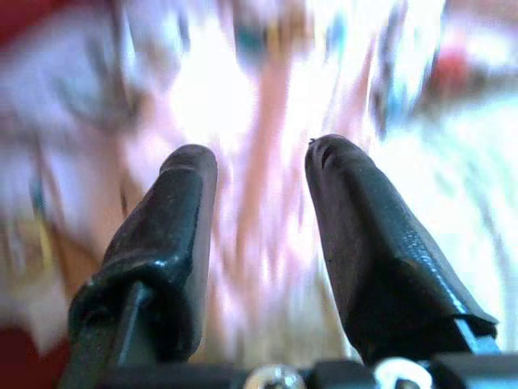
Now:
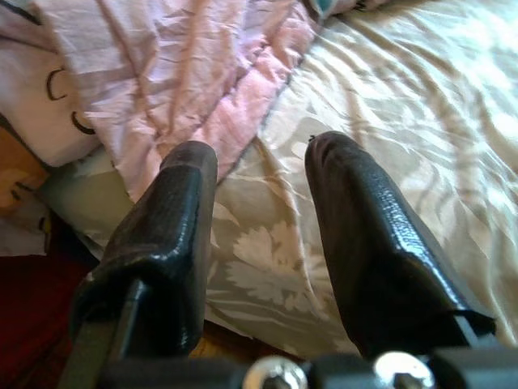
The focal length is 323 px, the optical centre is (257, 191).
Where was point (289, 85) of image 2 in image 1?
hidden
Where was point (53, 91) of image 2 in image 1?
hidden
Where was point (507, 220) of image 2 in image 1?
out of view
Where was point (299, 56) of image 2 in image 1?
hidden
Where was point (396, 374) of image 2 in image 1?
on the gripper
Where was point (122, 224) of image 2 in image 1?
on the gripper
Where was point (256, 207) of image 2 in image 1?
[318, 338]
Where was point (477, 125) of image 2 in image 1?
out of view
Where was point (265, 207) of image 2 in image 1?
[325, 339]
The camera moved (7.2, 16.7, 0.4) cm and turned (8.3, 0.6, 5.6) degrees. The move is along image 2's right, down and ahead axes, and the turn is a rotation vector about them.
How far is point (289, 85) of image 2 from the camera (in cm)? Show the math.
Match in image 1: hidden, so can't triangulate
Depth by eye ≈ 34.1 cm
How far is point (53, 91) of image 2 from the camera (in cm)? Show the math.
Match in image 1: hidden, so can't triangulate
Depth by eye ≈ 29.6 cm
